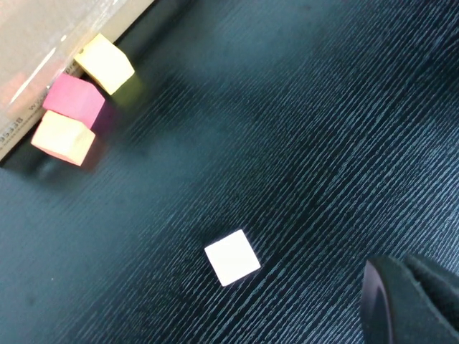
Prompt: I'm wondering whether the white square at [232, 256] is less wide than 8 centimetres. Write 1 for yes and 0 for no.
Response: 1

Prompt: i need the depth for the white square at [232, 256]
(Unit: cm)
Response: About 38.2 centimetres.

